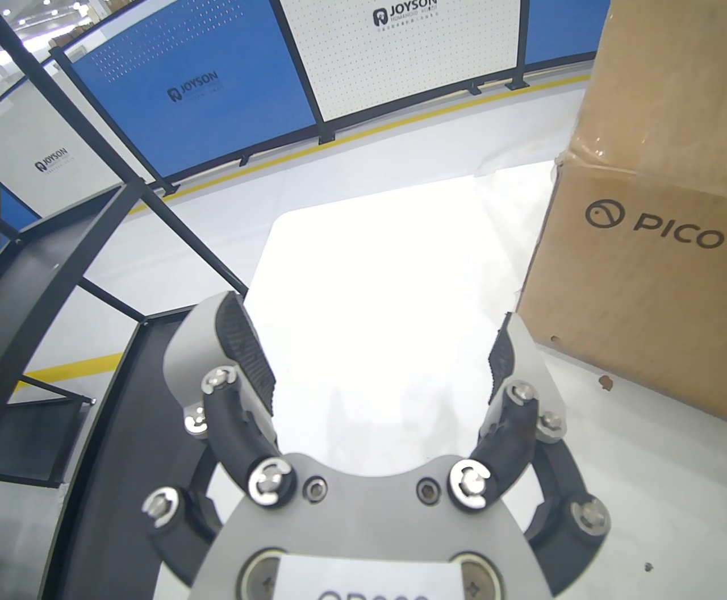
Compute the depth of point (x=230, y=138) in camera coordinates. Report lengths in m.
2.07
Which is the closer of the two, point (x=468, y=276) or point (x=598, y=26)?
point (x=468, y=276)
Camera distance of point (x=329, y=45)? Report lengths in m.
1.68
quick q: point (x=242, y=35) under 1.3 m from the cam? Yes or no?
no
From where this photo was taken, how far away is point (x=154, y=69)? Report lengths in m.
1.65
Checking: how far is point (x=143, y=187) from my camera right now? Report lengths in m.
0.45
